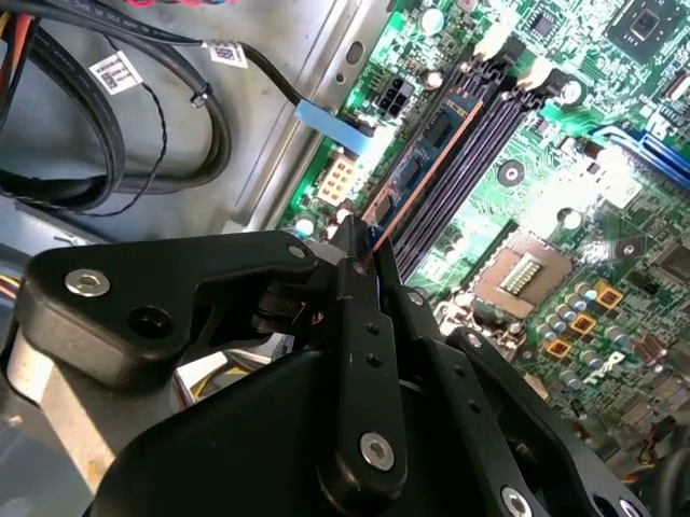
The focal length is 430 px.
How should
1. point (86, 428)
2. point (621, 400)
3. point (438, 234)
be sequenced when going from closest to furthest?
point (86, 428)
point (438, 234)
point (621, 400)

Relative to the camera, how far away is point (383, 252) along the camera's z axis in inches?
5.55

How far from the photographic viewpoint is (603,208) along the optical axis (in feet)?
0.653

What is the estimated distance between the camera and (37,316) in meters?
0.062

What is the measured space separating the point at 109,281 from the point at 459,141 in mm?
151

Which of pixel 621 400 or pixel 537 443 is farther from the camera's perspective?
pixel 621 400

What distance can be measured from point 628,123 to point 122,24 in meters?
0.205

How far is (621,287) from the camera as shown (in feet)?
0.718

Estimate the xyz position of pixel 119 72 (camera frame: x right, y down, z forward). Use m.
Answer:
(-0.093, -0.077, 0.175)

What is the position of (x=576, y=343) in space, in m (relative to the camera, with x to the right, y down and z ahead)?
(0.128, 0.047, 0.234)

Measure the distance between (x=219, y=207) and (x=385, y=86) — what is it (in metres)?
0.098

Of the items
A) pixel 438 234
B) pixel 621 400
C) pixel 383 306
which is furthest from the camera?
pixel 621 400

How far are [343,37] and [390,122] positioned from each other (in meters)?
0.041

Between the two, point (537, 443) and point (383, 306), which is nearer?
point (537, 443)

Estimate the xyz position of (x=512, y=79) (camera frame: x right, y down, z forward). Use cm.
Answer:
(6.7, -7.1, 16.7)

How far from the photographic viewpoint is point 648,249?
209mm

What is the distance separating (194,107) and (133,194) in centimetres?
5.3

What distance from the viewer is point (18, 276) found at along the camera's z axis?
0.163 meters

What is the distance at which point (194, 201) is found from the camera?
0.688ft

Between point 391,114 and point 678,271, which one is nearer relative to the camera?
point 391,114

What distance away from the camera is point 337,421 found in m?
0.064

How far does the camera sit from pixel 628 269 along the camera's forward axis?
0.214 m

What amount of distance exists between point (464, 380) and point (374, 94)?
5.02 inches
